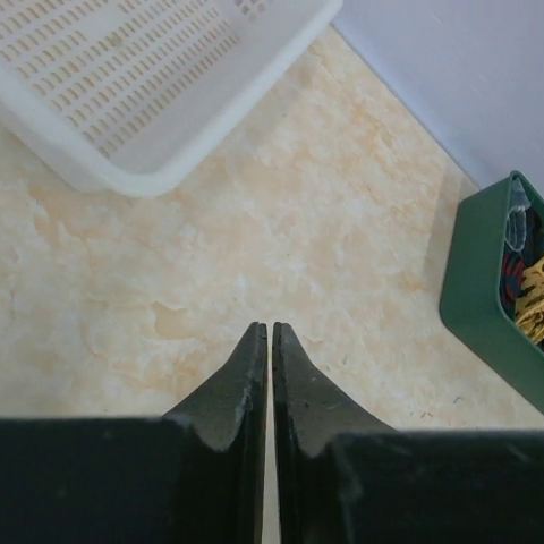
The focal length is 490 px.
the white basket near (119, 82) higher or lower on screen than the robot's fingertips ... higher
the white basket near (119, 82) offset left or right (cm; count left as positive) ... 12.6
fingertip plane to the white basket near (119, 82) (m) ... 0.302
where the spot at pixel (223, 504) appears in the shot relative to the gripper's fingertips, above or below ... below
